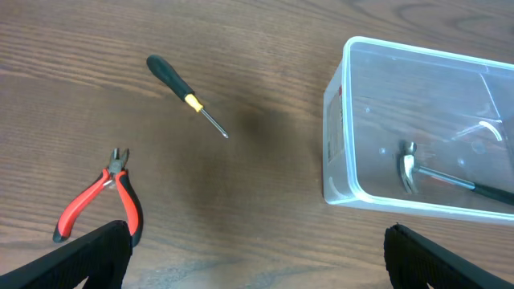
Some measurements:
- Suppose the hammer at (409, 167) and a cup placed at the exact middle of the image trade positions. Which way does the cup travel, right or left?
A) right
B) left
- A)
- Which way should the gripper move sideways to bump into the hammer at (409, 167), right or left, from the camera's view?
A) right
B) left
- A)
